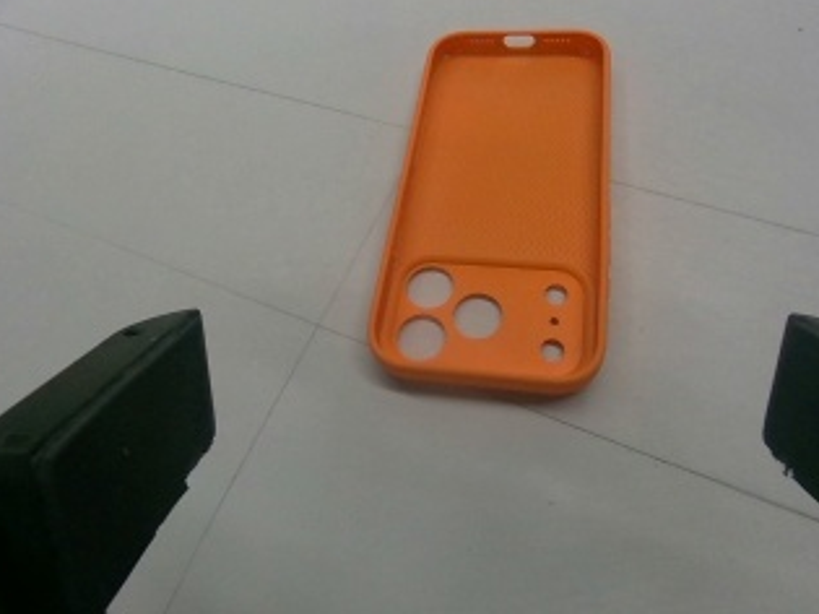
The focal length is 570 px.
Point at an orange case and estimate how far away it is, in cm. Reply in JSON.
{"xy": [500, 219], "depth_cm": 20.9}
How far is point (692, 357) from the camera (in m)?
0.18
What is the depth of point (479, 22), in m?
0.26
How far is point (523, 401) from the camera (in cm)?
18.0
